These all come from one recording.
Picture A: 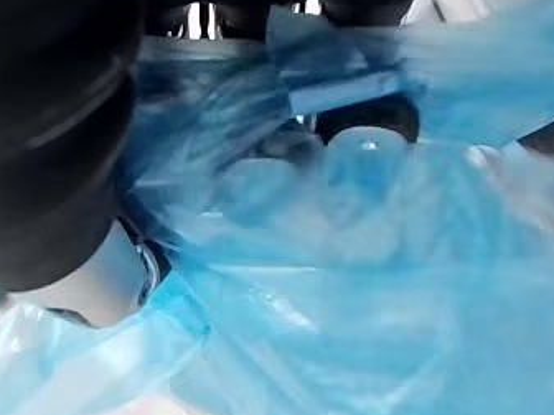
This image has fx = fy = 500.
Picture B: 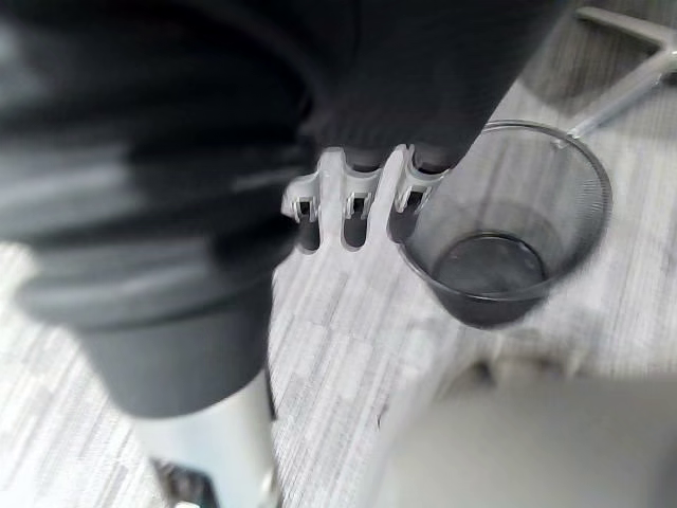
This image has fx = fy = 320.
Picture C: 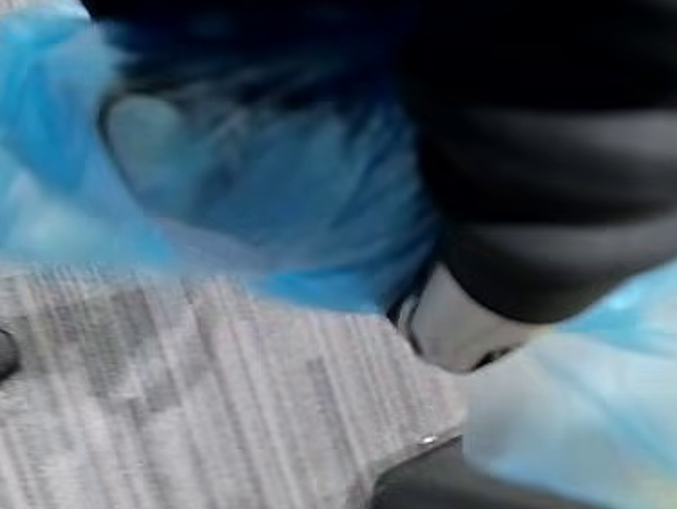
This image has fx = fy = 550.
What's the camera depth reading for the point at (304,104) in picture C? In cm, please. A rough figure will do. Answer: Close to 8cm.
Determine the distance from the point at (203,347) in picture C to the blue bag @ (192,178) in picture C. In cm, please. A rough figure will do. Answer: Around 55cm.
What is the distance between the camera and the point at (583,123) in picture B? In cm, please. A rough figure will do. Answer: Close to 56cm.
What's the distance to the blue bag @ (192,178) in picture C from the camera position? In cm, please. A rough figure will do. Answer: I'd estimate 9cm.
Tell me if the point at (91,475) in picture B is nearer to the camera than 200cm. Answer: Yes.
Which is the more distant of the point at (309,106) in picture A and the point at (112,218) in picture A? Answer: The farther one is the point at (309,106) in picture A.
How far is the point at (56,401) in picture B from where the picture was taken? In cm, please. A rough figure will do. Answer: Roughly 92cm from the viewpoint.
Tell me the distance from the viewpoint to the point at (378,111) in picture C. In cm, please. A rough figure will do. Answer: I'd say 8cm.
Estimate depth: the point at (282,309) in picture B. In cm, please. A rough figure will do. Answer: 71cm, roughly.
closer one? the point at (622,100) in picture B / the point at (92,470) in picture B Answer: I'd say the point at (622,100) in picture B.
